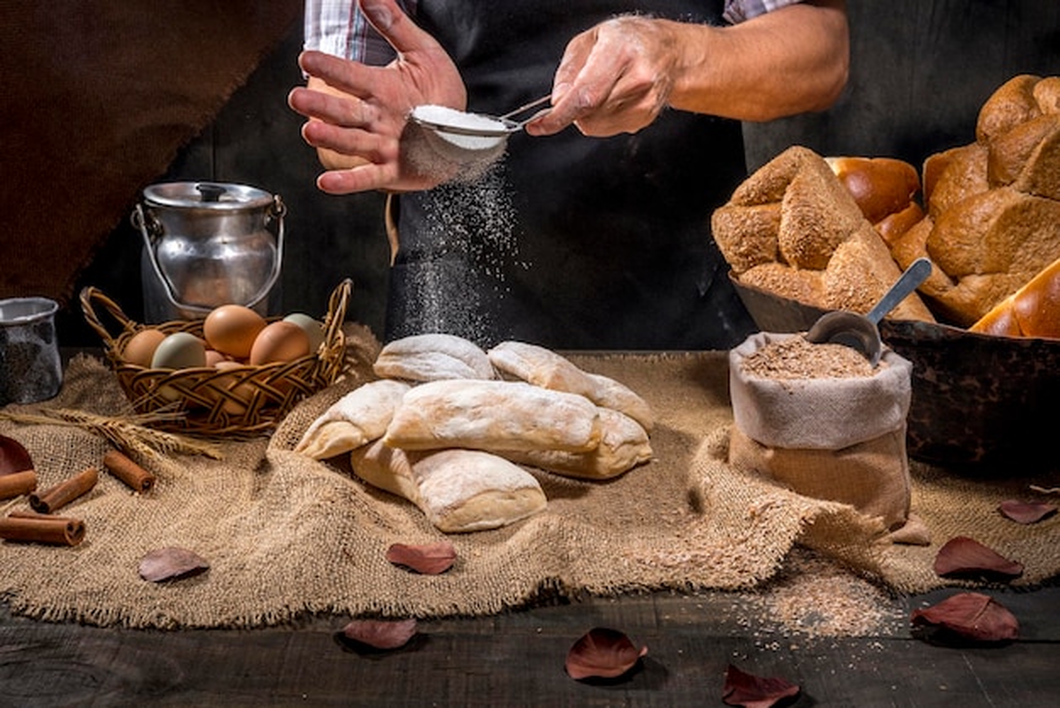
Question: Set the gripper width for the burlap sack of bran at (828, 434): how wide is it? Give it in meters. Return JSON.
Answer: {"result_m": 0.117}

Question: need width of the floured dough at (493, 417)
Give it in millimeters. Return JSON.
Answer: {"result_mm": 50}

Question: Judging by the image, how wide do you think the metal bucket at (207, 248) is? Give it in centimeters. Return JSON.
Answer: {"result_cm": 12.3}

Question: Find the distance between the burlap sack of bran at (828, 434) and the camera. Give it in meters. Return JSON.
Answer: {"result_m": 1.301}

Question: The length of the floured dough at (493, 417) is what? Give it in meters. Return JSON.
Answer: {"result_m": 0.150}

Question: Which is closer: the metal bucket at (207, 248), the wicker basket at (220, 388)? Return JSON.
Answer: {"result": "wicker basket"}

